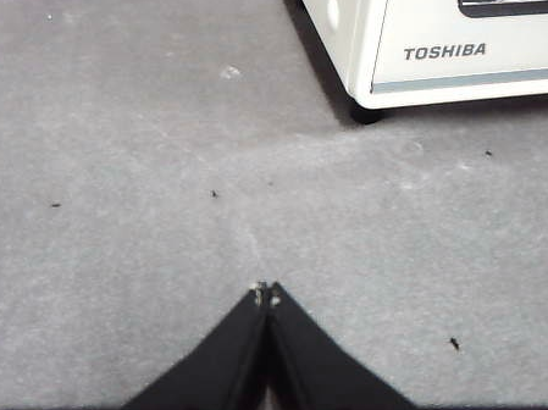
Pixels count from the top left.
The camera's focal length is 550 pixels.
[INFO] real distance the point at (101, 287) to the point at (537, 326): 17 centimetres
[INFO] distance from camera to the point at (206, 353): 10 centimetres
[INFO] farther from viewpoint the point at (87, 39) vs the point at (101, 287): The point at (87, 39)
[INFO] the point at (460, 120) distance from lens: 31 centimetres
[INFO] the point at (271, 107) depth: 31 centimetres
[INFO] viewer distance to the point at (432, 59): 26 centimetres
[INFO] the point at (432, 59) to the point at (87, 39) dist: 22 centimetres
